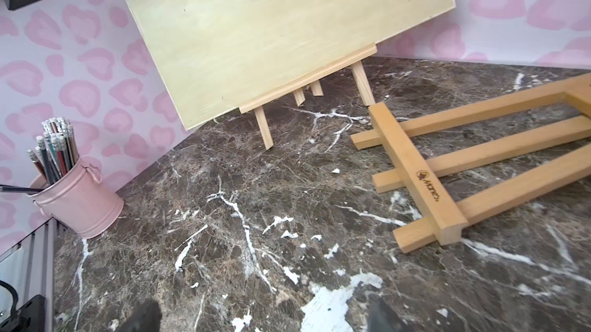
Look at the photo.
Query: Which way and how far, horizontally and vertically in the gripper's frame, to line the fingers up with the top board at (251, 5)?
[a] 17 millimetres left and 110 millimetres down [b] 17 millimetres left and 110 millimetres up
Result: [b]
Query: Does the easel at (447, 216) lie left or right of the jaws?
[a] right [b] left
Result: [a]
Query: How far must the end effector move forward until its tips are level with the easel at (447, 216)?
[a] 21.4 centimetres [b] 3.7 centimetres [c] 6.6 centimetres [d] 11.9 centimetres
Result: [d]
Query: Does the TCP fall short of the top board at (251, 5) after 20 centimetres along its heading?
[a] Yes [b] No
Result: [a]
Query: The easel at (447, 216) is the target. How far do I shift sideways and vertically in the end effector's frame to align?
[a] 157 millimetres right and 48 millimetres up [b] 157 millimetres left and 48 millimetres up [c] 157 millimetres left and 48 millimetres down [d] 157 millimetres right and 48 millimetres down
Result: [d]
